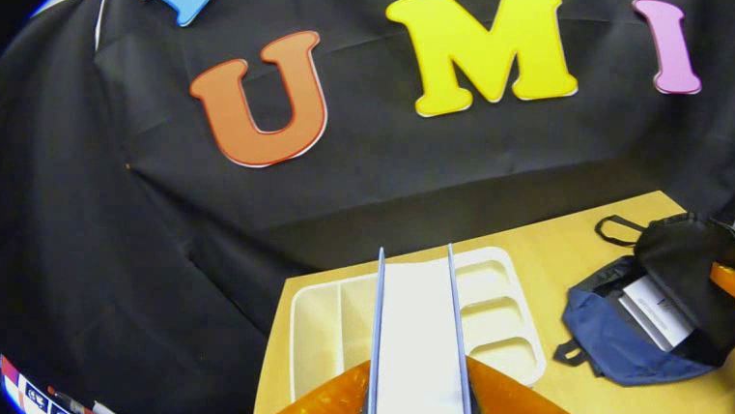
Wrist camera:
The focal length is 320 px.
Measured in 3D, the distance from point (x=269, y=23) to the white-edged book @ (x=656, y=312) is 91.6 cm.
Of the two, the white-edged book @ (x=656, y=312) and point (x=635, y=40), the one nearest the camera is the white-edged book @ (x=656, y=312).
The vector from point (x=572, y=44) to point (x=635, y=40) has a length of 17.4 cm.
